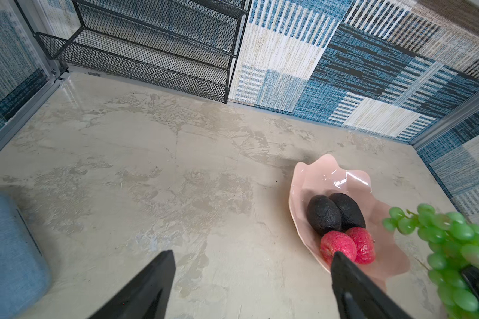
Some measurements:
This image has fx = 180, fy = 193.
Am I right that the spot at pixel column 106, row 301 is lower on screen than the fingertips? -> yes
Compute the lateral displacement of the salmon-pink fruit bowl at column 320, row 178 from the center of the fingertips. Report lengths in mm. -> right by 164
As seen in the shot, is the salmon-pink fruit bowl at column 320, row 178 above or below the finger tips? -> above
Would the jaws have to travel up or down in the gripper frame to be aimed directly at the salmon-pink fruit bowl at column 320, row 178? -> down
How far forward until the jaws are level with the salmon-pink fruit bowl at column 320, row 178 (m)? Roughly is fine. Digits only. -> 0.30
